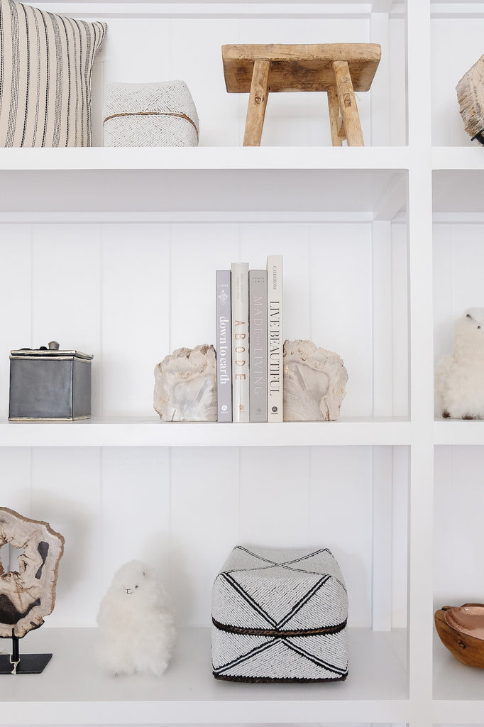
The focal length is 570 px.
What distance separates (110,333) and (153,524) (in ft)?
1.36

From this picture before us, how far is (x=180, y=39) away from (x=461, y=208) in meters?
0.69

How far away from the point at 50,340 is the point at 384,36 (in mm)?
943

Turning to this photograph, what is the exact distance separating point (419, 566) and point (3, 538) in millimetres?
717

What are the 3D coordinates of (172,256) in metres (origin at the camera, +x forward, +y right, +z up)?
(1.20, -0.15, 0.23)

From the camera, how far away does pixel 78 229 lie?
120 centimetres

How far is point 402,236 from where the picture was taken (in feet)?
3.93

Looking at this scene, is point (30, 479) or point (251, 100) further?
point (30, 479)

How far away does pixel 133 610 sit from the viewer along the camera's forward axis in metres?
1.00

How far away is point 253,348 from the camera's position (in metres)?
0.94

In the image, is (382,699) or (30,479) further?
(30,479)

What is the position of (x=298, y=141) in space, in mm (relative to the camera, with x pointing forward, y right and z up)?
(1200, 120, 471)

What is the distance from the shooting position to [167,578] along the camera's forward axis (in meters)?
1.19

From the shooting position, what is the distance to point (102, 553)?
119 centimetres

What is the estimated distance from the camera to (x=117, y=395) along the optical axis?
1192 mm

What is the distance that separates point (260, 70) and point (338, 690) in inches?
41.5

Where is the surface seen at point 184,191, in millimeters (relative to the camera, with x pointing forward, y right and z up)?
(1033, -106, 315)

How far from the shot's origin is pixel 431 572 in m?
0.89

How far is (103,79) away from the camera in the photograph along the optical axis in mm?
1192

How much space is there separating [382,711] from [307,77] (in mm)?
1083

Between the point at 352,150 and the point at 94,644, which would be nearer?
the point at 352,150
